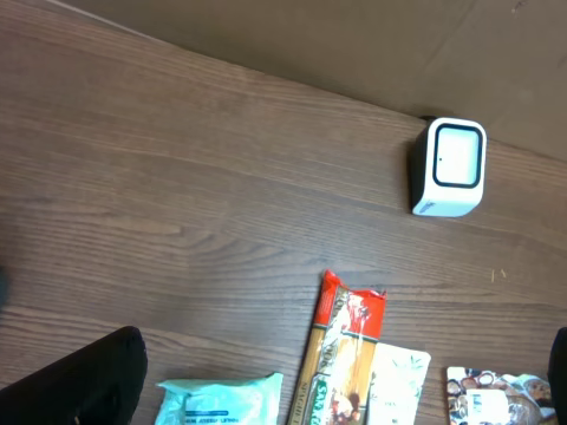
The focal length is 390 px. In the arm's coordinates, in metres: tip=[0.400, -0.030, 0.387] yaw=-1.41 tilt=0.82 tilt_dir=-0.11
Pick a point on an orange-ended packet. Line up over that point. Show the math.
Orange-ended packet: pixel (331, 396)
Going straight down, the gripper lands at: (246, 342)
Offset right in the picture ≈ 0.096 m
Offset up in the picture ≈ -0.056 m
Picture right, in the arm's axes = (cos(yaw), sin(yaw)) = (cos(-1.41), sin(-1.41)) = (0.160, -0.987)
Picture up, in the arm's axes = (-sin(yaw), cos(yaw)) = (0.987, 0.160)
Move = offset right × picture right + offset up × picture up = 0.096 × (0.160, -0.987) + (-0.056) × (0.987, 0.160) = (-0.040, -0.104) m
Goal = tip + move = (0.400, -0.030) + (-0.040, -0.104) = (0.360, -0.134) m
Distance to move = √((-0.040)² + (-0.104)²) = 0.111 m
Lined up already (within 0.02 m)? 0.111 ≥ 0.02, so no
